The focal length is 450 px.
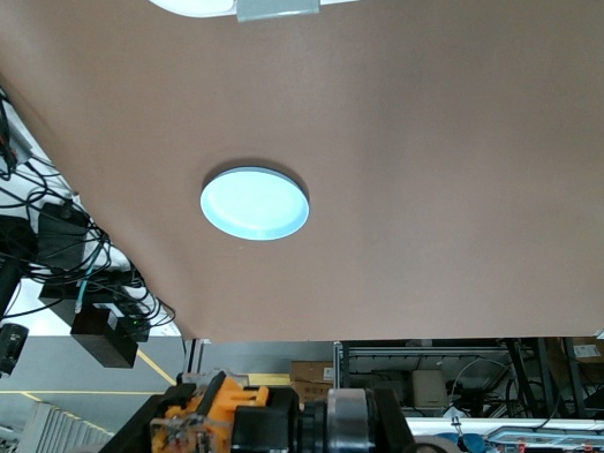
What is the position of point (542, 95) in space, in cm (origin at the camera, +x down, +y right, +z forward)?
(-17.2, 31.6, 59.0)

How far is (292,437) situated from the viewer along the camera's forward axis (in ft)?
0.415

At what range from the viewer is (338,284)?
999mm

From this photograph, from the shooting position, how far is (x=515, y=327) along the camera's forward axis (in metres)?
1.148

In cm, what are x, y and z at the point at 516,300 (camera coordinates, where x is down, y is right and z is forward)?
(17.3, 50.0, 103.1)

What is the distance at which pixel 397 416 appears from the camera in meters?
0.129

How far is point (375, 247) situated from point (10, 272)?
73.4cm

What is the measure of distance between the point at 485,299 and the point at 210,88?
782 mm

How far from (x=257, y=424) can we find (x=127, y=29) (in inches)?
21.42

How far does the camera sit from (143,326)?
3.838ft

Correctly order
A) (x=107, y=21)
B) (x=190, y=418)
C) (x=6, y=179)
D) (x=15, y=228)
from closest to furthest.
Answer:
(x=190, y=418) → (x=107, y=21) → (x=6, y=179) → (x=15, y=228)

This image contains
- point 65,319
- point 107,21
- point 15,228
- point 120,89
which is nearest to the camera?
point 107,21

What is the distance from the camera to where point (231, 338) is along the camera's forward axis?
1271 millimetres

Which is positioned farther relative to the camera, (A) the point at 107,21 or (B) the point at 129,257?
(B) the point at 129,257

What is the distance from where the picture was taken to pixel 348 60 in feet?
1.844

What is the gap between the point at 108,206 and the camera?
0.814 metres

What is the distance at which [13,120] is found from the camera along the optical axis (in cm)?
66.2

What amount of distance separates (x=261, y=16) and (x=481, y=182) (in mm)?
499

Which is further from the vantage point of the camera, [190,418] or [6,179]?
[6,179]

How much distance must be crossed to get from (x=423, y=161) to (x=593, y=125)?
0.234 metres

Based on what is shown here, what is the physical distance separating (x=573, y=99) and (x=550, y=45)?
0.325ft

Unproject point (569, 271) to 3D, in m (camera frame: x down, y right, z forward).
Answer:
(0.094, 0.559, 0.923)

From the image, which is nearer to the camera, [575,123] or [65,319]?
[575,123]
